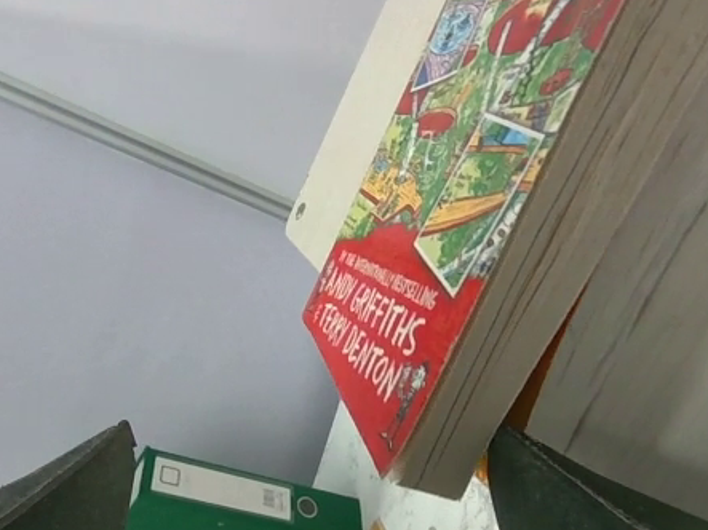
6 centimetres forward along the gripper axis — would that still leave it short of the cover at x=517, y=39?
Yes
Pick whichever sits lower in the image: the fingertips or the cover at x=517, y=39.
The fingertips
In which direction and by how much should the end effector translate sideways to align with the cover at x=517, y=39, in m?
Right 0.051 metres
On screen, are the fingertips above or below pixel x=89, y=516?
Above
